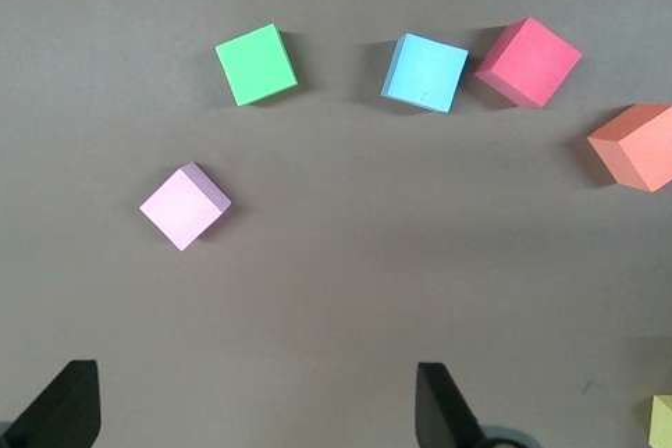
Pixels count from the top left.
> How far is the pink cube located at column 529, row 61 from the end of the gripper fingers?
~17.6 inches
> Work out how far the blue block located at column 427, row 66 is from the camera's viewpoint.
~19.9 inches
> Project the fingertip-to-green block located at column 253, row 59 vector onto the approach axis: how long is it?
~14.3 inches
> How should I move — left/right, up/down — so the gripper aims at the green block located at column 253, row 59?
left 1.0 inches, up 6.1 inches
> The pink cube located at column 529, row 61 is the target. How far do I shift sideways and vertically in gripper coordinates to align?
right 9.1 inches, up 6.0 inches
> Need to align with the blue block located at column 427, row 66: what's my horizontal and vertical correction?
right 5.4 inches, up 5.8 inches
